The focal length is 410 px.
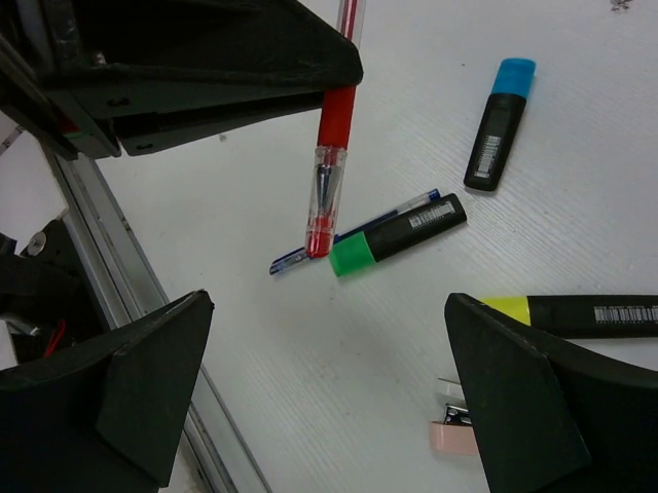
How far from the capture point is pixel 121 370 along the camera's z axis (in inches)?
3.47

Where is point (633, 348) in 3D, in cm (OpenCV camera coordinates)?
(18.0, 6.1, 23.4)

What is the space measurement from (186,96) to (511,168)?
0.838 feet

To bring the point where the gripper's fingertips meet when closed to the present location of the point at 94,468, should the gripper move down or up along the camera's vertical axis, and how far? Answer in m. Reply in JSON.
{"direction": "down", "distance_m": 0.023}

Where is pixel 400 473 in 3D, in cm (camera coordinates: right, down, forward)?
(4.8, 14.8, 26.0)

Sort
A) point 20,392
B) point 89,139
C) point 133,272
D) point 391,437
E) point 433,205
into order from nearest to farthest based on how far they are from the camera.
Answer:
1. point 20,392
2. point 89,139
3. point 391,437
4. point 433,205
5. point 133,272

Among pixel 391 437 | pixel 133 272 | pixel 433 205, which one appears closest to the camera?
pixel 391 437

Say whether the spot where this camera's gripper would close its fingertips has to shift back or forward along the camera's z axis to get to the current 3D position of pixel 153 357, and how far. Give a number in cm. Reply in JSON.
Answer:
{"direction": "back", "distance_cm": 4.5}

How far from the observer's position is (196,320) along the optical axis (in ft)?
0.449

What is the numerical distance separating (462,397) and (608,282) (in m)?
0.116

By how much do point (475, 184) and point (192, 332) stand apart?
23.1cm

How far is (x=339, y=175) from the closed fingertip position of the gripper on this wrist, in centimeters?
4.7

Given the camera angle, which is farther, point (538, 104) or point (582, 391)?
point (538, 104)

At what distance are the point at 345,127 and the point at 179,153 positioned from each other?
0.351 metres

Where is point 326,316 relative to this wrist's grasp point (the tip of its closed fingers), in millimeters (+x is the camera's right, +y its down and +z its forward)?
(1, 35, 164)

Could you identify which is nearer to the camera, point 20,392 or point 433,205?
point 20,392

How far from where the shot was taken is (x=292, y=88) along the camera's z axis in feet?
0.391

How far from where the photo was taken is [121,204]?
0.446 m

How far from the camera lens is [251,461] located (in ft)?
0.986

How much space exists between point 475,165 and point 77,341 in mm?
403

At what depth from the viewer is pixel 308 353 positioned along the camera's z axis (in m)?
0.309

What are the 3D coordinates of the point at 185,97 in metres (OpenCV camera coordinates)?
(-0.037, -0.039, 0.106)

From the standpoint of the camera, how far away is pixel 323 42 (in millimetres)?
122

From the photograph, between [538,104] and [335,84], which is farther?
[538,104]

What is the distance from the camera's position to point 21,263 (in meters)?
0.369

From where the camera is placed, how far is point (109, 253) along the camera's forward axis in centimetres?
43.0

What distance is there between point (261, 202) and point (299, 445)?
20.4cm
